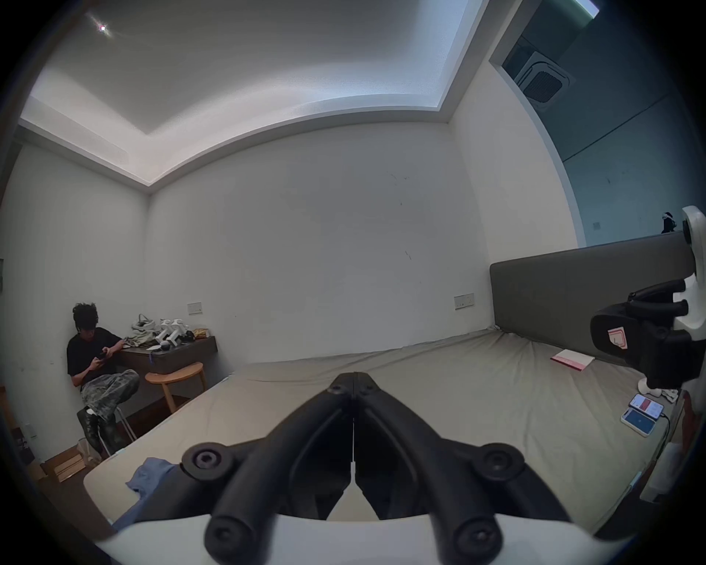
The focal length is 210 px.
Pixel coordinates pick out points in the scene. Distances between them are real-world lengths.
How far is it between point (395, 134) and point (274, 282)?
61.20 inches

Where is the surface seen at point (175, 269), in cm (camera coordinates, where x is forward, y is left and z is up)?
(147.1, 163.5, 13.2)

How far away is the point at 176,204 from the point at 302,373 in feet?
6.524

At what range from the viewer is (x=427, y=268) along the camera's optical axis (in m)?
1.433

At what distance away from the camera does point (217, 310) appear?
1456 mm

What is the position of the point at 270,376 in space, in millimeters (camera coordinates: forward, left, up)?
(1156, 512, -582)

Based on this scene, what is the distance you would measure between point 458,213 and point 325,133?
1.276m

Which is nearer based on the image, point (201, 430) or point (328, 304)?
point (201, 430)

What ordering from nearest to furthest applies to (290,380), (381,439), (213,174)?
(381,439) < (290,380) < (213,174)

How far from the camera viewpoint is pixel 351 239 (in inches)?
56.91

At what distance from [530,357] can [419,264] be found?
3.096 feet

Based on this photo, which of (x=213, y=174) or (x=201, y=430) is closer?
(x=201, y=430)

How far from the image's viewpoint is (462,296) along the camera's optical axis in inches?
56.04

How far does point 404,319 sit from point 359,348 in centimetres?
37.6

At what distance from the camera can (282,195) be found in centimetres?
146.1

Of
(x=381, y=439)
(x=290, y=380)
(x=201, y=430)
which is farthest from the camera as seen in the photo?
(x=290, y=380)

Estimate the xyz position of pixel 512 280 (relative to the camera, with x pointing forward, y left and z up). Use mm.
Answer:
(1122, -1050, 20)

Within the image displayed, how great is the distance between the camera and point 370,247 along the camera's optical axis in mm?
1443

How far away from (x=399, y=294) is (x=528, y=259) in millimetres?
888

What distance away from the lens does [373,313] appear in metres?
1.433

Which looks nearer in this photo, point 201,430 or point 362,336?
point 201,430

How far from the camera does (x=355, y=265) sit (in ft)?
4.729

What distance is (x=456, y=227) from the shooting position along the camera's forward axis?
56.41 inches
